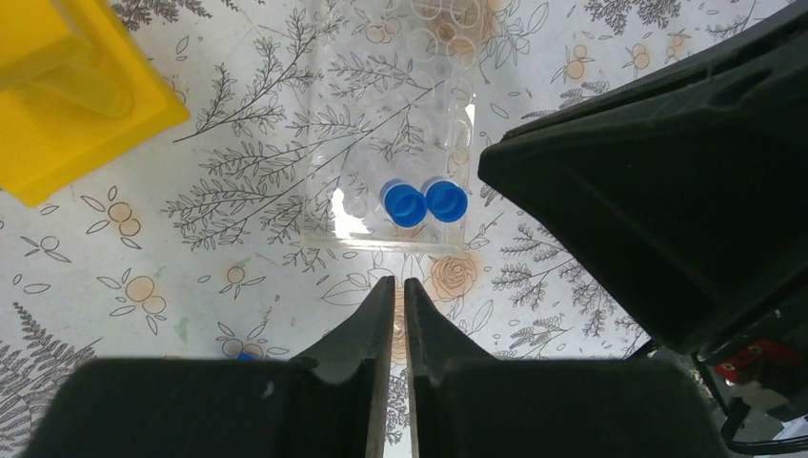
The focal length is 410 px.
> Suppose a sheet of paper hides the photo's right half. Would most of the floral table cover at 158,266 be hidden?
no
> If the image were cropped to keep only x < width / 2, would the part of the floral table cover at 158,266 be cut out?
no
